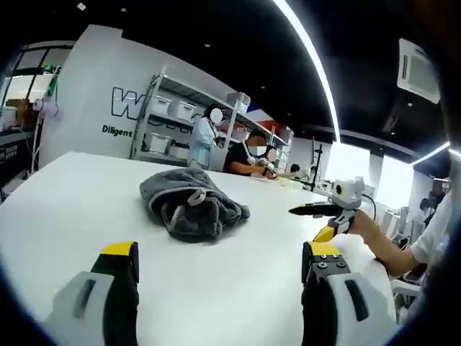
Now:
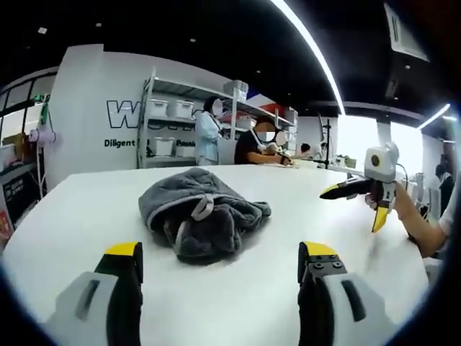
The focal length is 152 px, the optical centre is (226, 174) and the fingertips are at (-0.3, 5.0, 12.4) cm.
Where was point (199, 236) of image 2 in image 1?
[190, 218]
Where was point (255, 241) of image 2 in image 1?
[233, 235]
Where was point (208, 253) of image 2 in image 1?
[195, 233]
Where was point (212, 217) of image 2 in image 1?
[203, 205]
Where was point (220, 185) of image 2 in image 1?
[211, 184]
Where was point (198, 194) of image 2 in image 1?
[194, 186]
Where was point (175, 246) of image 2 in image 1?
[169, 225]
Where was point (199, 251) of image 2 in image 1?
[188, 230]
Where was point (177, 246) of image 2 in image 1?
[172, 223]
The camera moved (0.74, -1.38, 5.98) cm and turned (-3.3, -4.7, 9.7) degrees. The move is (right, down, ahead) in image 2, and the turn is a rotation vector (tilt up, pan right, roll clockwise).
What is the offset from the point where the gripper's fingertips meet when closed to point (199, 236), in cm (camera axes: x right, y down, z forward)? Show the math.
Match in image 1: (190, 218)
Lens distortion: small
Without the rotation = (190, 218) rotated by (3.3, 4.7, -9.7) degrees = (210, 212)
Parallax in y = 212 - 236 = -24 px
Pixels from centre = 212 - 174 = 38 px
Depth = (focal length * move down - pixels from centre * move ahead) / parallax = (152 * (-1.38) - 38 * 5.98) / (-24) = (-209.76 - 227.24) / (-24) = -437 / (-24) = 18.2 cm
Right of the camera ≈ -3.4 cm
Down from the camera ≈ 8.0 cm
Offset = (right, down, depth) - fingertips = (-3.4, 8.0, 18.2) - (-0.3, 5.0, 12.4) = (-3.1, 3.0, 5.8) cm
Is that point where the fingertips would close? no
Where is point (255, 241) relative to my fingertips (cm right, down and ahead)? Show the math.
Match in image 1: (233, 235)
Lens distortion: too large to triangulate
Depth by eye ≈ 22.4 cm
Right of the camera ≈ 4.7 cm
Down from the camera ≈ 10.8 cm
Offset = (right, down, depth) - fingertips = (4.7, 10.8, 22.4) - (-0.3, 5.0, 12.4) = (5.0, 5.8, 10.0) cm
Is that point where the fingertips would close? no
